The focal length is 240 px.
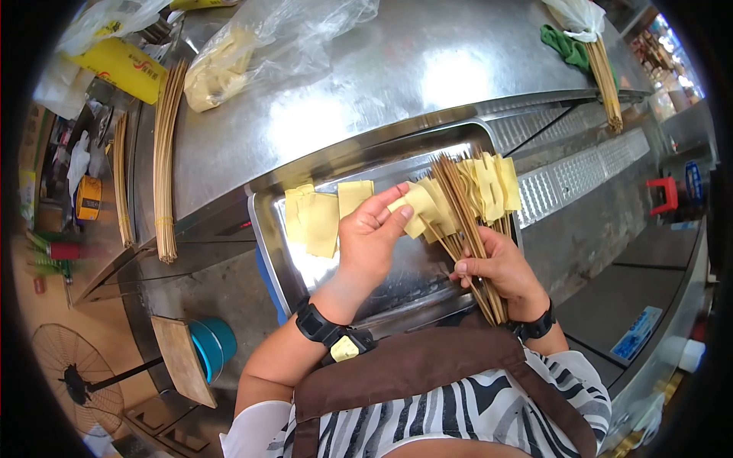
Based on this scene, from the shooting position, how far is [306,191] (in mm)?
354

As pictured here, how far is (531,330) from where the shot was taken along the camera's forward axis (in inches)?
9.77

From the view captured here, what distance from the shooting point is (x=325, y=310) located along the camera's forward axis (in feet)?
0.798

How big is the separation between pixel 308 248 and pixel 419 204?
0.180 meters

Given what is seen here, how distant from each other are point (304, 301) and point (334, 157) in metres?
0.221

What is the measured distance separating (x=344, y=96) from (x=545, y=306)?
386mm

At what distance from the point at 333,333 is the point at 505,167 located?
32.7cm

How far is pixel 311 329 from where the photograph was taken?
24.0 cm

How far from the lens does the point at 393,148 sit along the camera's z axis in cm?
36.9

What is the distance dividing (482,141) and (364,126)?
0.661ft

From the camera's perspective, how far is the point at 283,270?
1.090ft

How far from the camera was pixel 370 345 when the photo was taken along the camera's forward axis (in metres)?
0.230

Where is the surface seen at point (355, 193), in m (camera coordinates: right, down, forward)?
(-0.020, -0.043, 0.351)

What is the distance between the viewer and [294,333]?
0.245 metres

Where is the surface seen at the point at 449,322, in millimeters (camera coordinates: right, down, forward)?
(116, 145, 301)

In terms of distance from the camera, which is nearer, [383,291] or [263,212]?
[263,212]

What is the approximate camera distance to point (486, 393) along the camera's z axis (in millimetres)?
153

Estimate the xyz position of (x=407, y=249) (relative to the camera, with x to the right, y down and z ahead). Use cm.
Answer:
(6.1, 4.4, 36.5)

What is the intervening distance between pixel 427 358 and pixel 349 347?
8.5 centimetres
